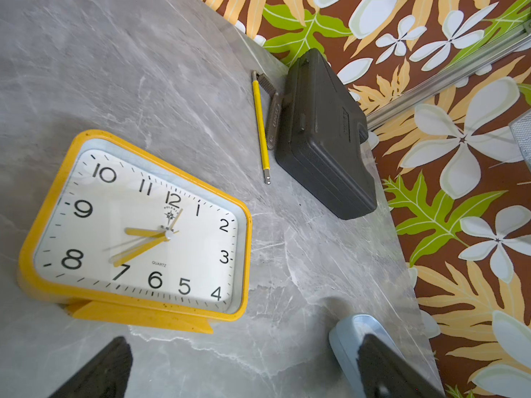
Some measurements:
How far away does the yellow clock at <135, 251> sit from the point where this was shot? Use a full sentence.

The depth at the yellow clock at <135, 251> is 16 cm.

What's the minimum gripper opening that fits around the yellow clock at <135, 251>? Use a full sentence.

The breadth of the yellow clock at <135, 251> is about 15 cm.

